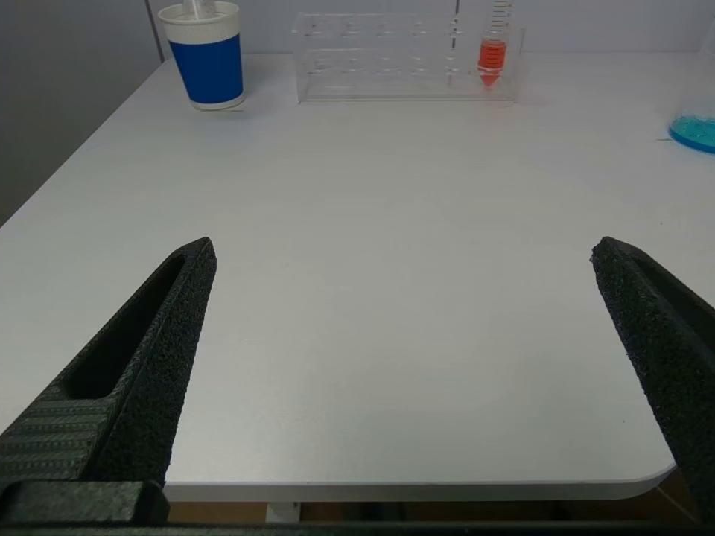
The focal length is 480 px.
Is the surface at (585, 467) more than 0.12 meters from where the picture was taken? yes
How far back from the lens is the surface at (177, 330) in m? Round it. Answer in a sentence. Relative to the camera, the surface at (177, 330) sits at a depth of 0.10 meters.
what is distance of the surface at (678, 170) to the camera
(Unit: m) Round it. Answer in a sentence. The distance from the camera to the surface at (678, 170) is 0.40 meters.
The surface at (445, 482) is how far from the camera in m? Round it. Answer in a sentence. Looking through the camera, the surface at (445, 482) is about 0.21 meters away.
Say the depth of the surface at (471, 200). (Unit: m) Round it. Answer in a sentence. The distance from the camera to the surface at (471, 200) is 0.38 meters.
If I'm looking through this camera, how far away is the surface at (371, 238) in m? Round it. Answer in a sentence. From the lens, the surface at (371, 238) is about 0.34 meters away.
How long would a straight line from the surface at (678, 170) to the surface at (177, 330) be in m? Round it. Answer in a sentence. The direct distance between the surface at (678, 170) and the surface at (177, 330) works out to 0.45 meters.
